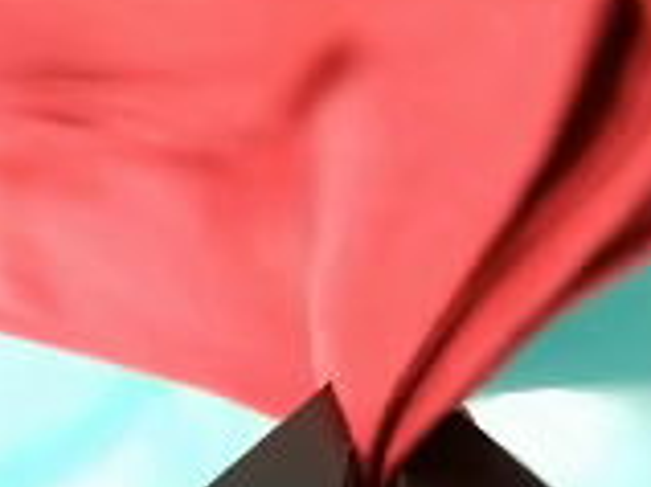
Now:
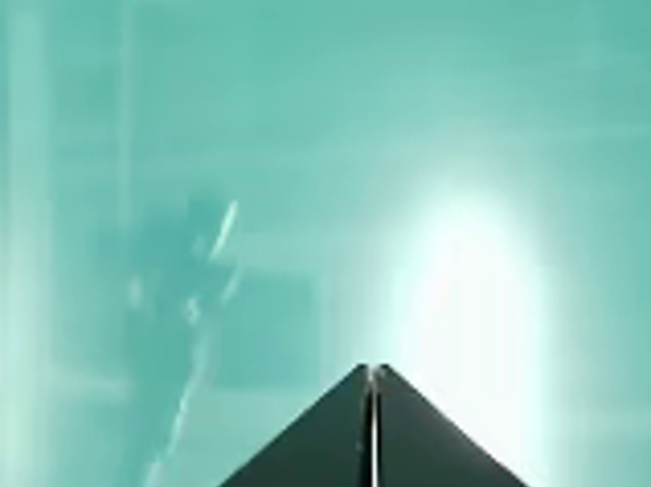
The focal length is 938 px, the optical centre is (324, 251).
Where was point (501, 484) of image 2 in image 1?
on the gripper
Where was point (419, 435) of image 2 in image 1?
on the gripper
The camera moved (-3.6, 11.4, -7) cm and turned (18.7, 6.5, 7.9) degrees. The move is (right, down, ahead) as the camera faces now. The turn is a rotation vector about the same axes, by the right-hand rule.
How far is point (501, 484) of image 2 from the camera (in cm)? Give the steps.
In image 1: it moves with the camera, so can't triangulate
Depth by eye ≈ 12.2 cm
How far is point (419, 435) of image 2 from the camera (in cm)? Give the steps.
In image 1: it moves with the camera, so can't triangulate
Depth by eye ≈ 13.7 cm
